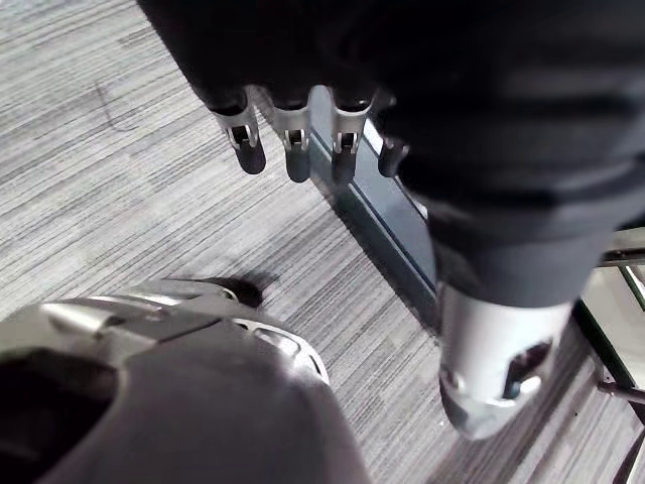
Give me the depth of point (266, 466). 121 millimeters
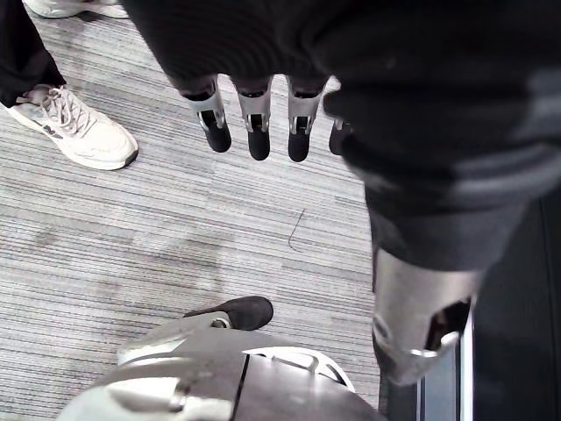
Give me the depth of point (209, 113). 147 millimeters
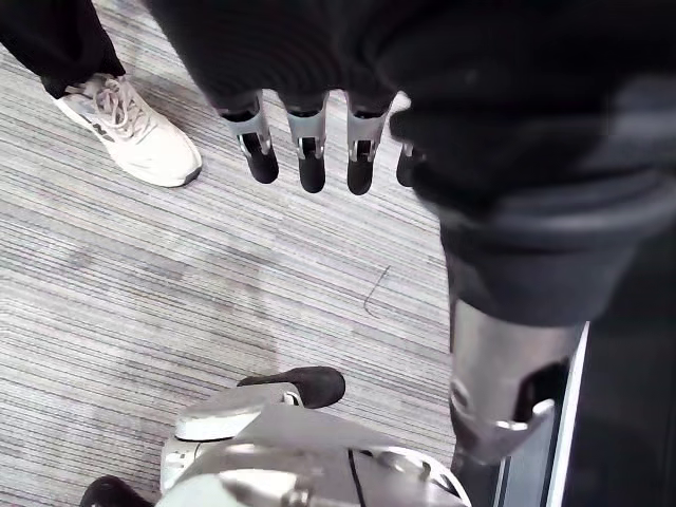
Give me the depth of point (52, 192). 504 millimeters
